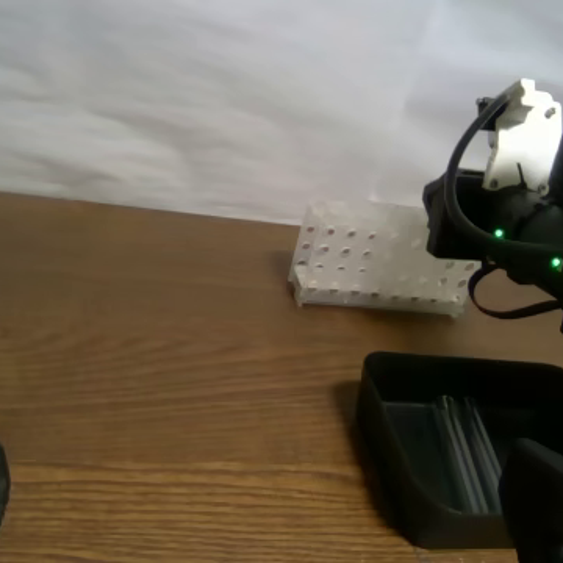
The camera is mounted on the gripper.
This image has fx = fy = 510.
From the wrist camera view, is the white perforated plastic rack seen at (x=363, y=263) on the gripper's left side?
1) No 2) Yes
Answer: 1
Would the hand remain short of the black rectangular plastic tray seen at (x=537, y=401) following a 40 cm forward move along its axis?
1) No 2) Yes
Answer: 1
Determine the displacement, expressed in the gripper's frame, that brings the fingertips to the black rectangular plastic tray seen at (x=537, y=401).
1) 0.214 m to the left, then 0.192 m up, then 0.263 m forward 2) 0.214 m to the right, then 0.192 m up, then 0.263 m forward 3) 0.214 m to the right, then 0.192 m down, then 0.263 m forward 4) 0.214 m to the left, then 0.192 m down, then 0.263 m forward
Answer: 3
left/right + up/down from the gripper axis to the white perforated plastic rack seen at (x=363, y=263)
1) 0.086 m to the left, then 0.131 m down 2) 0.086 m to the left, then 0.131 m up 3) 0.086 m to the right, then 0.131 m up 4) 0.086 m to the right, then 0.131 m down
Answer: 4
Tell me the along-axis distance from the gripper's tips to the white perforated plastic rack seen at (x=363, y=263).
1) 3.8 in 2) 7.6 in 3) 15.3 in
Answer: 3
